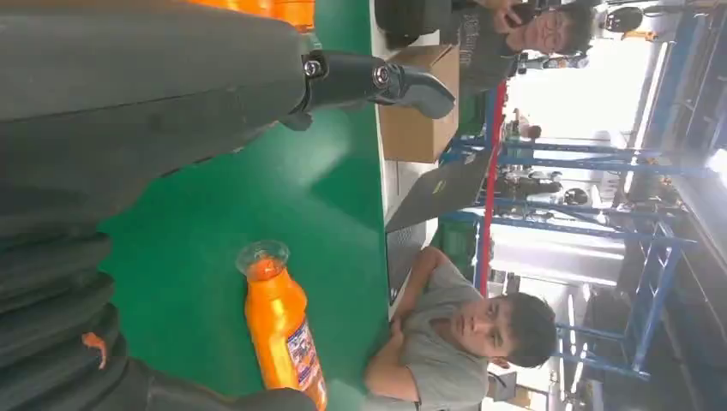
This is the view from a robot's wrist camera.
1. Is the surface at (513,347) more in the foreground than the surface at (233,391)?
no
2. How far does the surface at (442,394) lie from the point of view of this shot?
33.7 inches
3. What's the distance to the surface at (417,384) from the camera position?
33.6 inches
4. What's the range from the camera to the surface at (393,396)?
34.1 inches
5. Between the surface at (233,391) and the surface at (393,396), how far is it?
20.4 inches
